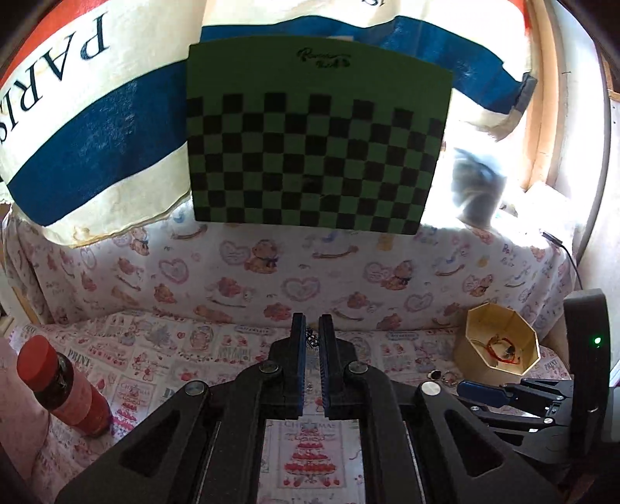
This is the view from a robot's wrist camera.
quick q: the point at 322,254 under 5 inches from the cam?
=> No
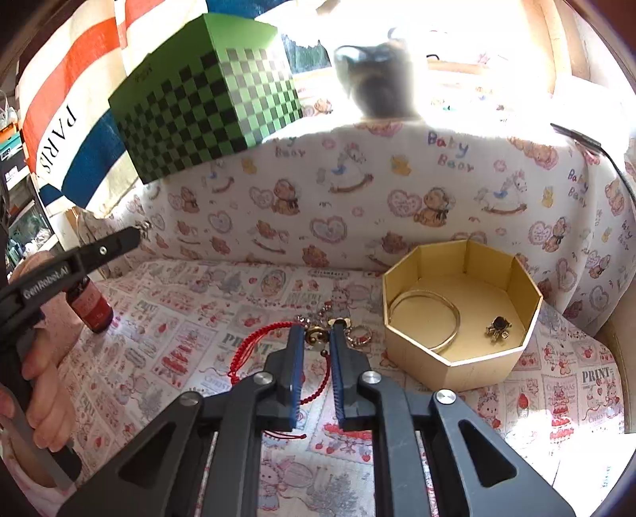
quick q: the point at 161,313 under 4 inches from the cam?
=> No
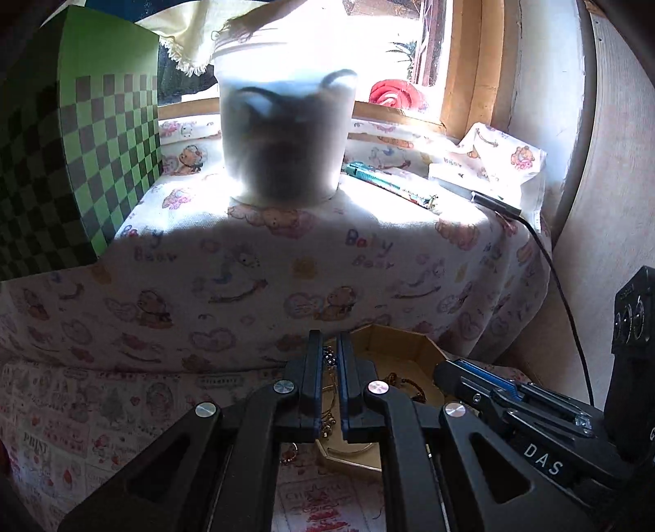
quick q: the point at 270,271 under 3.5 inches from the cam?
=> No
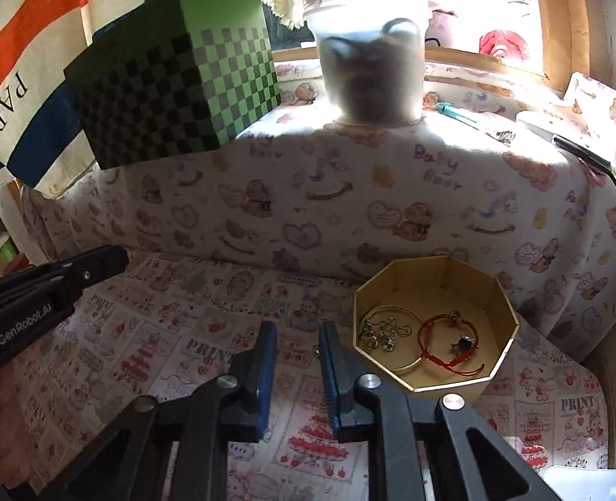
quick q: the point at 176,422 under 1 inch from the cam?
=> No
